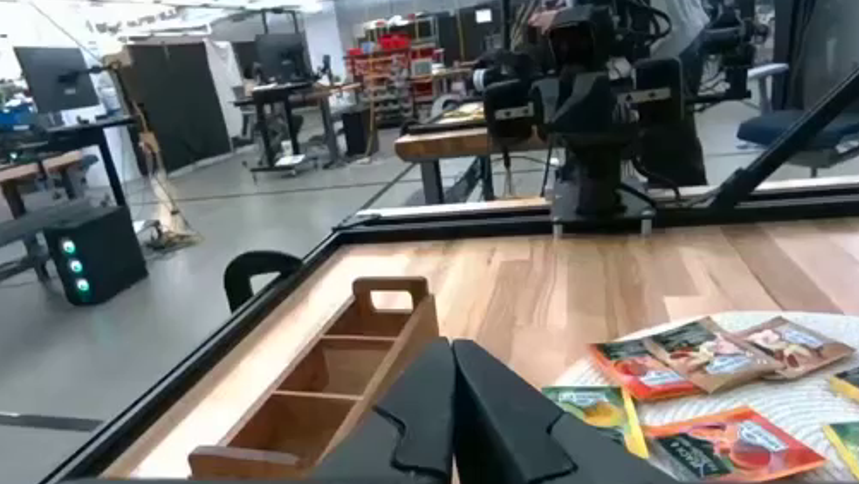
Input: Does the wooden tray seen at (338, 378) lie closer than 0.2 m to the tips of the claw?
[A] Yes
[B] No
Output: B
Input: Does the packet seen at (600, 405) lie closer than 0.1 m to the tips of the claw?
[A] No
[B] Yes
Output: A
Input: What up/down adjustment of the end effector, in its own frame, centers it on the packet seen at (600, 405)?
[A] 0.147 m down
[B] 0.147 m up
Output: A
